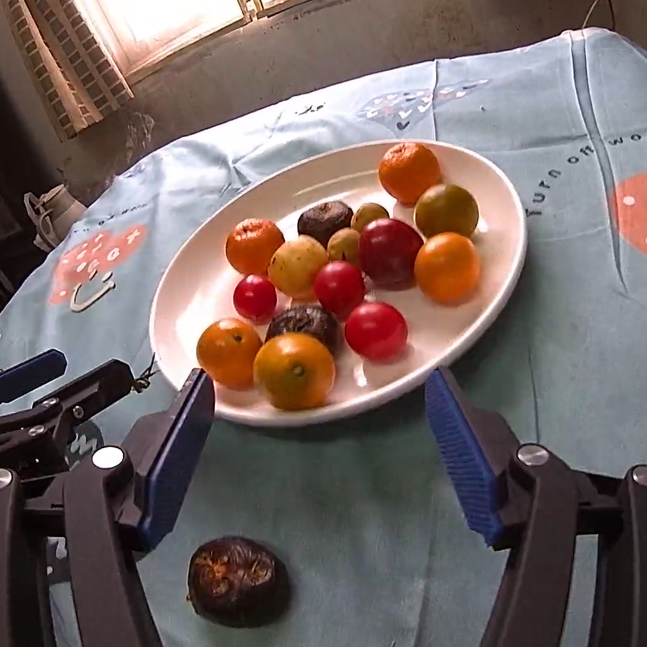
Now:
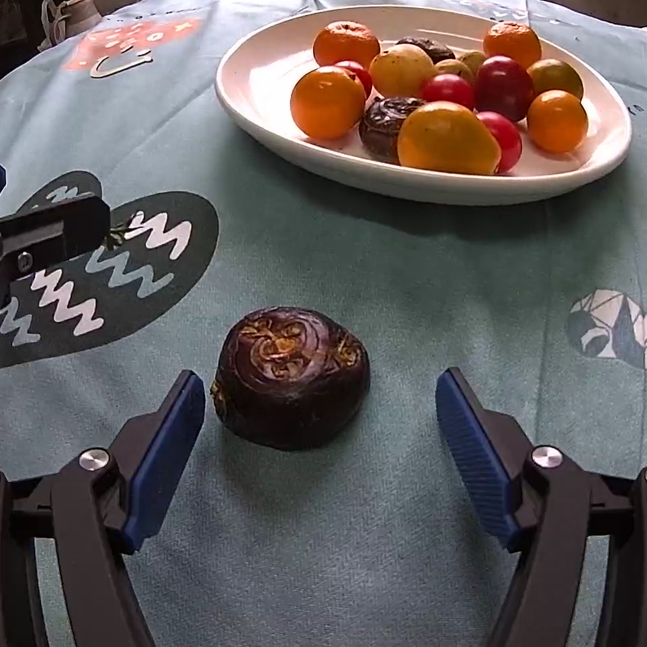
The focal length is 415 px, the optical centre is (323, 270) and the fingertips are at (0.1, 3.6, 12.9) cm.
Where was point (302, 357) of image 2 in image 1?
[228, 579]
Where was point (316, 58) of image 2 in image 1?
[232, 266]
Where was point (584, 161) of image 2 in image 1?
[484, 296]
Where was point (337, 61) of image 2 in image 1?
[247, 267]
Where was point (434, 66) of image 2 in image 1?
[323, 250]
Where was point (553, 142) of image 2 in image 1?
[448, 293]
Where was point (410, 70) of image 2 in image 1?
[297, 270]
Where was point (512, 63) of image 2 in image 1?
[391, 219]
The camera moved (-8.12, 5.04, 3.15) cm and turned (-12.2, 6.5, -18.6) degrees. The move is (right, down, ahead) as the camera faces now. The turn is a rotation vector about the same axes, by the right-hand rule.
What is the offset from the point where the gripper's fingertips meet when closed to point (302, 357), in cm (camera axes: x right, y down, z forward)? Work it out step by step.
Same point in image 1: (228, 579)
Lens distortion: too large to triangulate
Depth ≈ 11.3 cm
Right of the camera = (x − centre x) × depth ÷ focal length = (302 − 323) × 11.3 ÷ 415 = -0.6 cm
Down from the camera = (y − centre y) × depth ÷ focal length = (357 − 270) × 11.3 ÷ 415 = 2.4 cm
Offset = (right, down, depth) − fingertips = (-0.6, 2.4, 11.3) − (0.1, 3.6, 12.9) = (-0.7, -1.2, -1.6) cm
Would closing now pinch that exact spot? maybe
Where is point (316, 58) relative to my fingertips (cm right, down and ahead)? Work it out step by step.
Same point in image 1: (232, 266)
Lens distortion: large, but it has little effect on this depth
Without the rotation = (232, 266) rotated by (12.2, -6.5, 18.6) degrees = (199, 137)
Parallax in x = 199 − 316 = -117 px
Pixels from centre = 199 − 323 = -124 px
Depth = (focal length × move right − pixels from centre × move ahead) ÷ parallax = (415 × (-8.12) − (-124) × 3.15) ÷ (-117) = (-3369.8 − (-390.6)) ÷ (-117) = -2979.2 ÷ (-117) = 25.5 cm
Right of the camera ≈ -0.5 cm
Down from the camera ≈ -14.3 cm
Offset = (right, down, depth) − fingertips = (-0.5, -14.3, 25.5) − (0.1, 3.6, 12.9) = (-0.6, -17.9, 12.6) cm
Would closing now pinch that exact spot? no
